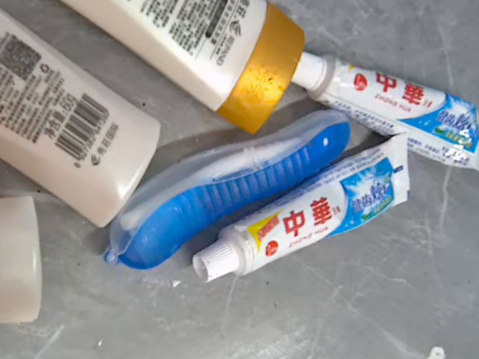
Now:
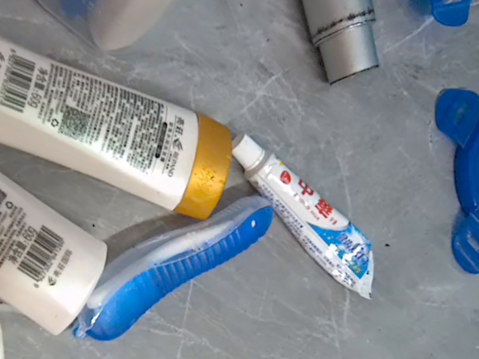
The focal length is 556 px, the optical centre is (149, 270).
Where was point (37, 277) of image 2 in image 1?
[78, 155]
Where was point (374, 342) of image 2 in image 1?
[475, 252]
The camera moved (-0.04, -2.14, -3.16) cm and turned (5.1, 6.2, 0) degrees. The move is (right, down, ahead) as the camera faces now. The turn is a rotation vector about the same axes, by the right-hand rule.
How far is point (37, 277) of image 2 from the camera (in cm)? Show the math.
In image 1: (78, 155)
Lens distortion: small, but non-square pixels can throw off triangulation
Depth ≈ 20.6 cm
